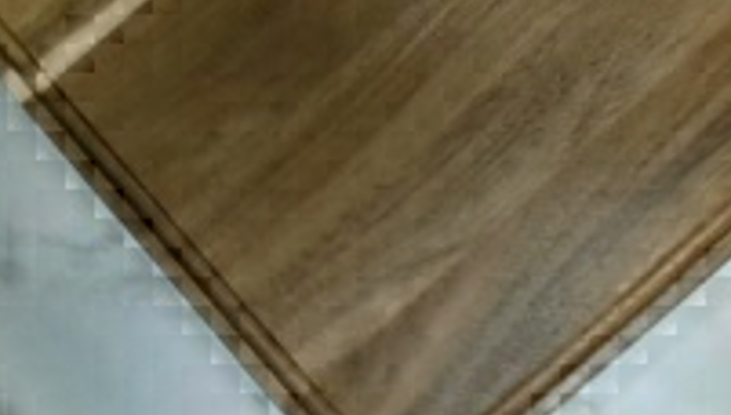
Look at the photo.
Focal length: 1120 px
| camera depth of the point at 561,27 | 42.4 centimetres |
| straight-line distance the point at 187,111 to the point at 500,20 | 12.6 centimetres |
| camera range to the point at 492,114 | 42.4 centimetres |
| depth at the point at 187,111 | 43.7 centimetres |
